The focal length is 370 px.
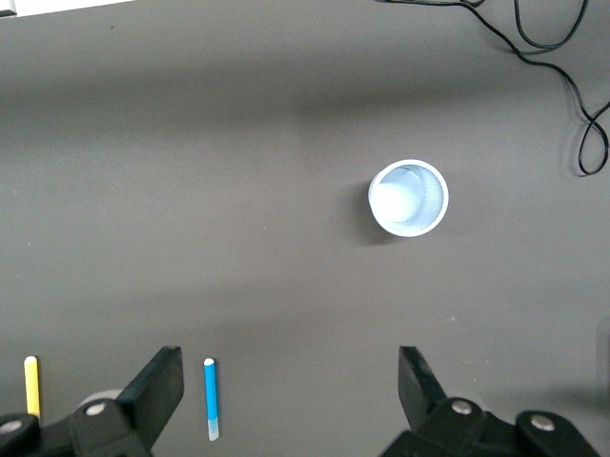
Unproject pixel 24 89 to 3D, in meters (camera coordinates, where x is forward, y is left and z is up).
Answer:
(0.543, 0.421, 0.210)

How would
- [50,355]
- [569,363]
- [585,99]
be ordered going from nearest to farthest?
1. [585,99]
2. [569,363]
3. [50,355]

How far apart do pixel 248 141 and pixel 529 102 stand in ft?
1.299

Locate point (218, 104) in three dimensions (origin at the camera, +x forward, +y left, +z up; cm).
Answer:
(53.0, 12.8, 18.1)

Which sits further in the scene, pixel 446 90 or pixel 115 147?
pixel 115 147

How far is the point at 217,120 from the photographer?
1.746 feet

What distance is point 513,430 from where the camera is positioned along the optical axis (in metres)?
0.101

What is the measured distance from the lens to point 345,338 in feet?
1.832

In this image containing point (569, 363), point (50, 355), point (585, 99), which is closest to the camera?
point (585, 99)

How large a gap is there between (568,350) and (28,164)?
85.9 centimetres

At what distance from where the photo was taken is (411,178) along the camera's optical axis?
51.8cm

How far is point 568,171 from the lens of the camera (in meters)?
0.512

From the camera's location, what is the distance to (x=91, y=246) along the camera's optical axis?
1.853 feet

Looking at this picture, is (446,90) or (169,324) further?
(169,324)

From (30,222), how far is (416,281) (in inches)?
23.49

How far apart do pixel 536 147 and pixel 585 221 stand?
0.422 ft

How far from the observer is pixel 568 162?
1.675ft

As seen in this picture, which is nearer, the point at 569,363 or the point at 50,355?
the point at 569,363

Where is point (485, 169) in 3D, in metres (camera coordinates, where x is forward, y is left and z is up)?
(0.518, -0.252, 0.085)

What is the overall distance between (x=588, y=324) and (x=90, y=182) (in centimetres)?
77.0

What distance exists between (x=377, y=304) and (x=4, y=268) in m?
0.587

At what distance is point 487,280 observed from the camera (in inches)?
21.11

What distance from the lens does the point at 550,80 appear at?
500 millimetres
